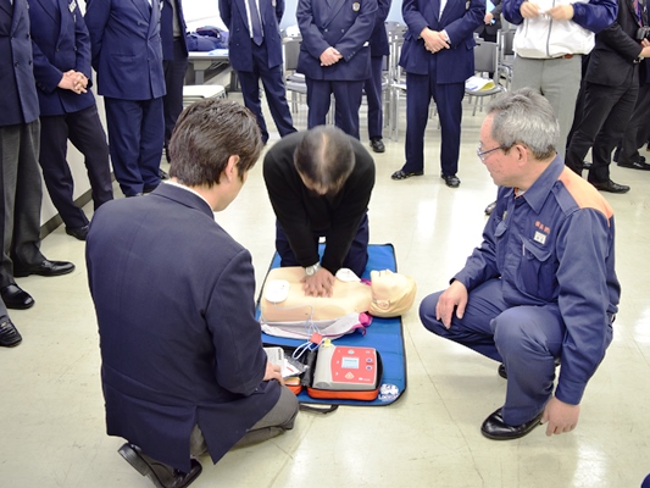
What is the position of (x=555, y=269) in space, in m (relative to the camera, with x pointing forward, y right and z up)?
(2.06, 0.73, -0.08)

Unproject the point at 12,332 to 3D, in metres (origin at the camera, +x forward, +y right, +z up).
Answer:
(2.74, -1.31, -0.37)

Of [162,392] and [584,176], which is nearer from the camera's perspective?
[162,392]

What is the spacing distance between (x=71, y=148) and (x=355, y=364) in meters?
2.55

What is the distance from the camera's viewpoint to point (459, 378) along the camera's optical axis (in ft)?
8.37

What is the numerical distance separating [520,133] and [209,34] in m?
5.35

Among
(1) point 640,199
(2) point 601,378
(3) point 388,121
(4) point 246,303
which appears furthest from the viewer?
(3) point 388,121

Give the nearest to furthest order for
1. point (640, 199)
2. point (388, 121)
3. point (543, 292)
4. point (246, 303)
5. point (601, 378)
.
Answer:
point (246, 303) → point (543, 292) → point (601, 378) → point (640, 199) → point (388, 121)

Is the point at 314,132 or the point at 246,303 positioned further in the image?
the point at 314,132

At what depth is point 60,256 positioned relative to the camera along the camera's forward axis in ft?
11.7

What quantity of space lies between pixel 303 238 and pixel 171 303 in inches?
46.2

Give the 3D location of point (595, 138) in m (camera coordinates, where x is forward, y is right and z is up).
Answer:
(4.43, 1.84, 0.72)

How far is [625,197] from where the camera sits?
4.48m

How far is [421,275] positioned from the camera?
3370 mm

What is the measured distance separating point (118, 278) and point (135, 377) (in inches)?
11.5

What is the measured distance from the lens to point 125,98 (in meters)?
3.97

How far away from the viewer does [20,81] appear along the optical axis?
292 centimetres

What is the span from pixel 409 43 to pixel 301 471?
3255 mm

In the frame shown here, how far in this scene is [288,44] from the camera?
19.3 feet

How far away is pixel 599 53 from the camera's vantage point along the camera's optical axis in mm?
4135

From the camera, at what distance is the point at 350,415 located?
233 cm

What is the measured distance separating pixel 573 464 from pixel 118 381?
1452 millimetres

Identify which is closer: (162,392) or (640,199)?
(162,392)
